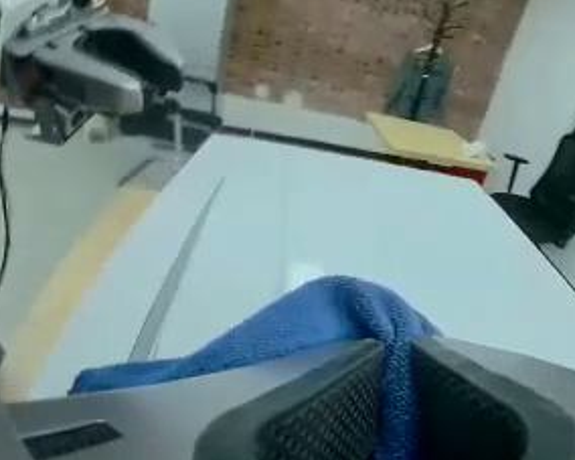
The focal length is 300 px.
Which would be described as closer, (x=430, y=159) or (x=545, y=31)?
(x=430, y=159)

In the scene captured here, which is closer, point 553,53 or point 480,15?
point 553,53

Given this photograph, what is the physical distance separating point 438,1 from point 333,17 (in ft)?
3.362

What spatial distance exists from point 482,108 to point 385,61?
124.1 centimetres

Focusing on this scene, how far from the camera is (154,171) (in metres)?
2.257

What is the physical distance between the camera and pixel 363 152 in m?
3.083

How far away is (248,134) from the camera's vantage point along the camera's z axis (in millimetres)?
3051

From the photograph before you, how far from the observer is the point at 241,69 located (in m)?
2.705

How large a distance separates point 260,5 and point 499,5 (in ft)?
7.661

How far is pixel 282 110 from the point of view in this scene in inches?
114.06

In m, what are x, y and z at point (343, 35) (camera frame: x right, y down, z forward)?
(0.406, -1.752, 2.426)

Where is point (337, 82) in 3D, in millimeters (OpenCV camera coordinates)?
(407, -1395, 2684)

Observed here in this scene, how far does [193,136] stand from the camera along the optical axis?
6.882 ft

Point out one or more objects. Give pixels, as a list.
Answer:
- cloth (266,333)

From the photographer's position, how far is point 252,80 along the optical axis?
108.42 inches

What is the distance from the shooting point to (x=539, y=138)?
6.293 feet

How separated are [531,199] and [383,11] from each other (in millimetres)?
2117

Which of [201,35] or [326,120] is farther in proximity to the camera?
[326,120]
